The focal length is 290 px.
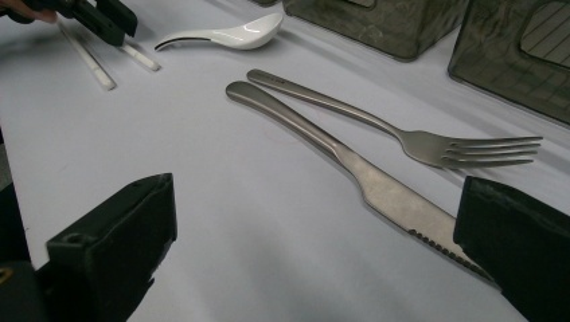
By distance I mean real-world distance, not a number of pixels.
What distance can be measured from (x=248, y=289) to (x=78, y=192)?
0.448 feet

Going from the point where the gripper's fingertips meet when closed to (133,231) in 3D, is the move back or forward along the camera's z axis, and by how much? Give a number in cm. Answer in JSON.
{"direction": "back", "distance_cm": 4.9}

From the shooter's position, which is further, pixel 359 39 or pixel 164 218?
pixel 359 39

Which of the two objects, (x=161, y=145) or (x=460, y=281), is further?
(x=161, y=145)

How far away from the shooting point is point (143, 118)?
8.95 inches

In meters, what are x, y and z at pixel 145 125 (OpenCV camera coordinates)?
(-0.106, -0.027, 0.222)

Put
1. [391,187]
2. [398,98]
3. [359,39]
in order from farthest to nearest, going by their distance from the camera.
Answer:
[359,39]
[398,98]
[391,187]

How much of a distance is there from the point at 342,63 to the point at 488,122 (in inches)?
4.24

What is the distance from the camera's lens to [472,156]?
15.8cm

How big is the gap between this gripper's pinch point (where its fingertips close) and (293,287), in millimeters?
56

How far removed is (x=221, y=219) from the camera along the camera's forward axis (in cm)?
16.2

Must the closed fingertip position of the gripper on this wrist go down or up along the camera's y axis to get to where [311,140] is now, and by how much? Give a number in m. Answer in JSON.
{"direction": "up", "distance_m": 0.019}

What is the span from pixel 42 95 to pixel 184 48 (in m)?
0.141

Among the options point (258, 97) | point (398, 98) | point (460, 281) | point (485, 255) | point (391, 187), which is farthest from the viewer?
point (258, 97)

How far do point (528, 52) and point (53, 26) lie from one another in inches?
19.42

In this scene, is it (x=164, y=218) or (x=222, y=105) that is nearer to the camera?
(x=164, y=218)

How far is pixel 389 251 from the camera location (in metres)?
0.136

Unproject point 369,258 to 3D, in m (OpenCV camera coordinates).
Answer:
(0.039, 0.046, 0.136)

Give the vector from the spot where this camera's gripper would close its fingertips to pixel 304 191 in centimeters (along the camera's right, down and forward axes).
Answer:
(0.2, 1.0, 5.1)

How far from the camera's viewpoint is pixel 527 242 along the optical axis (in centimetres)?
6.6

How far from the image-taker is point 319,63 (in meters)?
0.231

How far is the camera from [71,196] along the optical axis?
19.0 centimetres

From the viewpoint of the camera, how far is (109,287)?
0.057 metres

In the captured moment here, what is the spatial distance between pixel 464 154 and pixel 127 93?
0.259 meters

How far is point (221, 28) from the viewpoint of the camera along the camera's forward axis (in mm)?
292

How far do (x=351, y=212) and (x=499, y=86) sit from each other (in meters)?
0.127

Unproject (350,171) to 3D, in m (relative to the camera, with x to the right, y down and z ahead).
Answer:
(0.037, 0.006, 0.166)
